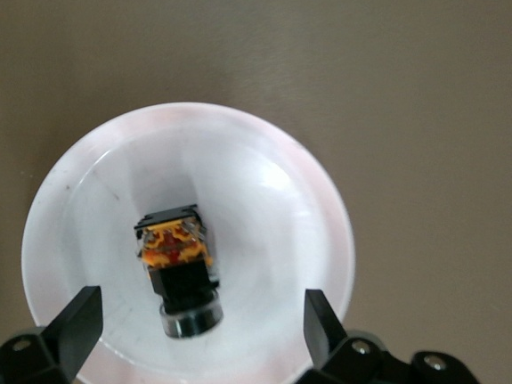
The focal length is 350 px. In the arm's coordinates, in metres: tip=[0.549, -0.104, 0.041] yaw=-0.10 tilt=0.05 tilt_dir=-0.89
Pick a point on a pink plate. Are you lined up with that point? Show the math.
Pink plate: at (298, 188)
Going straight down, the gripper lands at: (207, 278)
Gap right in the picture ≈ 0.053 m
Gap up in the picture ≈ 0.044 m
Picture right, in the arm's axes = (cos(yaw), sin(yaw)) = (cos(-0.10), sin(-0.10)) = (0.995, -0.100)
Picture up, in the arm's axes = (-sin(yaw), cos(yaw)) = (0.100, 0.995)
Move = gap right * picture right + gap up * picture up = 0.053 * (0.995, -0.100) + 0.044 * (0.100, 0.995) = (0.057, 0.038) m
Goal = tip + move = (0.549, -0.104) + (0.057, 0.038) = (0.606, -0.066) m
Distance to move = sqrt(0.057^2 + 0.038^2) = 0.069 m
Lined up (within 0.02 m)? 0.069 >= 0.02, so no
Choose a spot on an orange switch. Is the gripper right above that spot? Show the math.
Orange switch: at (175, 265)
Going straight down, the gripper lands at: (207, 278)
Gap right in the picture ≈ -0.017 m
Gap up in the picture ≈ 0.007 m
Picture right, in the arm's axes = (cos(yaw), sin(yaw)) = (cos(-0.10), sin(-0.10)) = (0.995, -0.100)
Picture up, in the arm's axes = (-sin(yaw), cos(yaw)) = (0.100, 0.995)
Move = gap right * picture right + gap up * picture up = -0.017 * (0.995, -0.100) + 0.007 * (0.100, 0.995) = (-0.016, 0.009) m
Goal = tip + move = (0.549, -0.104) + (-0.016, 0.009) = (0.533, -0.095) m
Distance to move = sqrt((-0.016)^2 + 0.009^2) = 0.018 m
Lined up (within 0.02 m)? 0.018 < 0.02, so yes
